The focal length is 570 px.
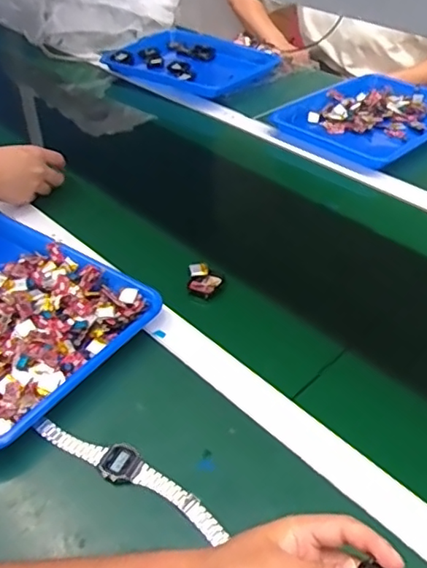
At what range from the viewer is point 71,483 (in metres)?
0.501

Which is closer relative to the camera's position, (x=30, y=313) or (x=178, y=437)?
(x=178, y=437)

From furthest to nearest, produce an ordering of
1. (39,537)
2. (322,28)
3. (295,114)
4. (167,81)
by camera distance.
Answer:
(322,28) → (167,81) → (295,114) → (39,537)

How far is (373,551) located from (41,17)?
1.228m

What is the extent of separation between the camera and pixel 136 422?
0.540 meters

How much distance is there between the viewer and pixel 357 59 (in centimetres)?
126.5

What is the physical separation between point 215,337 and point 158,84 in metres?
0.696

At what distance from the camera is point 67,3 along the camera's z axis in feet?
4.004

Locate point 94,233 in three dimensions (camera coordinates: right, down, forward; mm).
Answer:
(-199, -84, 962)

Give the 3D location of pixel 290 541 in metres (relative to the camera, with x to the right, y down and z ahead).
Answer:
(0.053, 0.175, 0.388)

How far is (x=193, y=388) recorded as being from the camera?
56.2 cm

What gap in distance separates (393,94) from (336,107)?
13.9 cm

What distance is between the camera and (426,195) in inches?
33.43

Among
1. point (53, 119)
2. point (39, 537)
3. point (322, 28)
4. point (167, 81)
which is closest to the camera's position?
point (39, 537)

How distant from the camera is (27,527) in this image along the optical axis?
0.475m

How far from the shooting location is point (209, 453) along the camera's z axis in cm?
51.8

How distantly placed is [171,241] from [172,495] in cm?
63.9

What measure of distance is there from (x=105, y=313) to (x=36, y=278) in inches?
4.59

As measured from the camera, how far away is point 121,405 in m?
0.550

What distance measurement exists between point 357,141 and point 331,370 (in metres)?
0.507

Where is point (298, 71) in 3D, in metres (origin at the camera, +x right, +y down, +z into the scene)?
(0.174, -0.436, 1.161)

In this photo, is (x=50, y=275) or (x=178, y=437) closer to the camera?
(x=178, y=437)
